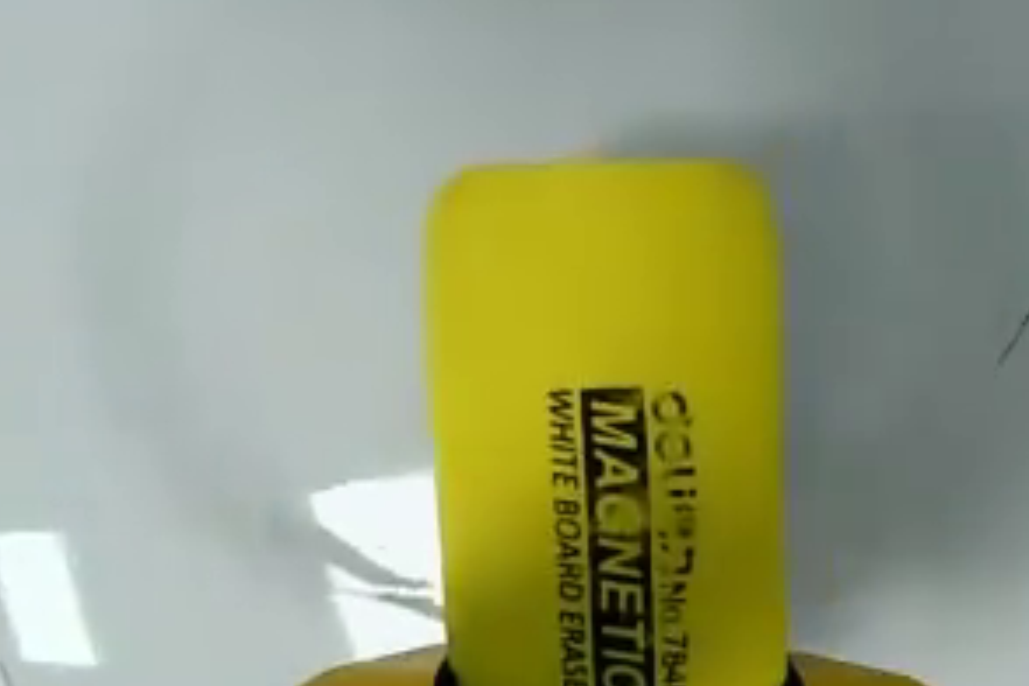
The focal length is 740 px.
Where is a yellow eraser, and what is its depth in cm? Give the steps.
Location: (596, 292)
Endpoints: (441, 522), (780, 516)
Span in pixels = √((780 − 441)² + (522 − 516)²) = 339 px
Physical span ≈ 4.3 cm
Distance = focal length × physical span / span in pixels = 740 × 4.3 / 339 = 9.4 cm
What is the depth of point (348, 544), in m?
0.160
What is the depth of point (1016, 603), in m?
0.148
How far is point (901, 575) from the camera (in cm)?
15.1
